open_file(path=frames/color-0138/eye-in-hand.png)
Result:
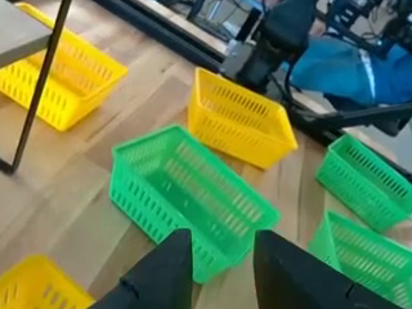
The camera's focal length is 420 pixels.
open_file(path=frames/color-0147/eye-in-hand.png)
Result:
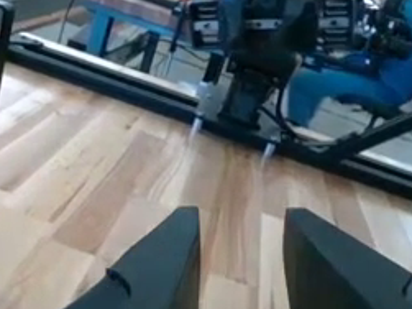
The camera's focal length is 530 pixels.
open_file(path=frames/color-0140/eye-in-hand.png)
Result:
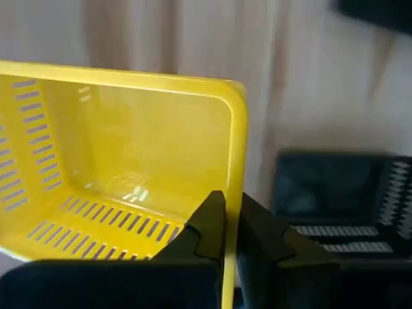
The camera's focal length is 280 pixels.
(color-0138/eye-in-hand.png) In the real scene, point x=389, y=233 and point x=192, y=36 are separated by 50.1 centimeters, point to point.
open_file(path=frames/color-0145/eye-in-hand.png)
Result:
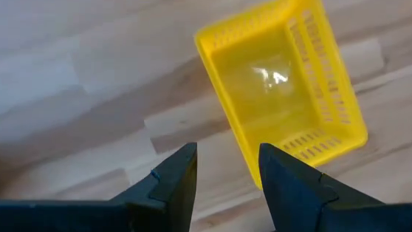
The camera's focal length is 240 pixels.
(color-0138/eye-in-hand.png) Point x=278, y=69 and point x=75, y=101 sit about 43.4 centimeters from each other.
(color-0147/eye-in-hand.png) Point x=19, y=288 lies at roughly 35.3 centimeters from the camera.
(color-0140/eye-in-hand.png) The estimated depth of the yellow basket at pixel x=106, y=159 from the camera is 17.9 centimeters.
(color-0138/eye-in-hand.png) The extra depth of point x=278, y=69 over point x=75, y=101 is 33.3 centimeters.
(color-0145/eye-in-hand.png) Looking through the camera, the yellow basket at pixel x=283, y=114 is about 27.1 centimeters away.
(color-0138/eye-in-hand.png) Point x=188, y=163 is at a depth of 46.8 centimeters.
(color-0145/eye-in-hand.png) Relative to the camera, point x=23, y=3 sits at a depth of 24.1 centimeters.
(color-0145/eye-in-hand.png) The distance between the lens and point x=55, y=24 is 24.6 centimeters.
